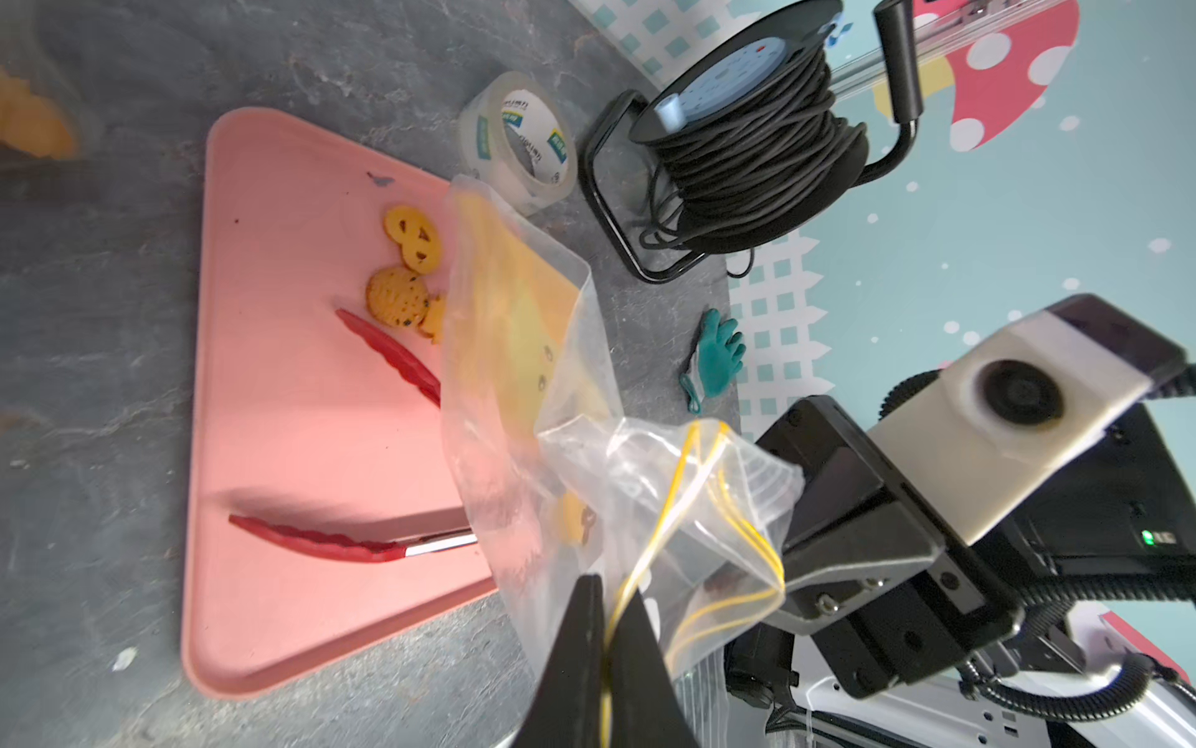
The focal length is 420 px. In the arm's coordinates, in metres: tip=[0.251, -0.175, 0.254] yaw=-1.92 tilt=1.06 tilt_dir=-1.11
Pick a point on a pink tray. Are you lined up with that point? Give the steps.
Pink tray: pixel (317, 434)
Spot straight below the gripper: (285, 515)
Offset right in the picture ~ 0.012 m
Offset up in the picture ~ 0.044 m
Picture right, in the arm's axes = (cos(yaw), sin(yaw)) = (cos(-1.92), sin(-1.92)) = (-0.342, -0.940)
Picture up, in the arm's axes = (-sin(yaw), cos(yaw)) = (0.940, -0.342)
Move = offset right * picture right + offset up * picture up = 0.012 * (-0.342, -0.940) + 0.044 * (0.940, -0.342) = (0.037, -0.026) m
Target = tip + move = (0.251, -0.175) + (0.037, -0.026) = (0.288, -0.201) m
Length of the move = sqrt(0.037**2 + (-0.026)**2) = 0.045 m
Lined up (within 0.02 m)? 0.045 >= 0.02, so no
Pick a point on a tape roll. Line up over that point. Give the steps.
Tape roll: pixel (504, 97)
Spot straight below the gripper: (285, 515)
Offset right in the picture ~ 0.100 m
Offset up in the picture ~ 0.305 m
Picture right, in the arm's axes = (cos(yaw), sin(yaw)) = (cos(-1.92), sin(-1.92)) = (-0.342, -0.940)
Picture up, in the arm's axes = (-sin(yaw), cos(yaw)) = (0.940, -0.342)
Move = offset right * picture right + offset up * picture up = 0.100 * (-0.342, -0.940) + 0.305 * (0.940, -0.342) = (0.252, -0.198) m
Target = tip + move = (0.251, -0.175) + (0.252, -0.198) = (0.503, -0.373) m
Length of the move = sqrt(0.252**2 + (-0.198)**2) = 0.320 m
Lined up before the move (within 0.02 m)? 0.320 >= 0.02, so no
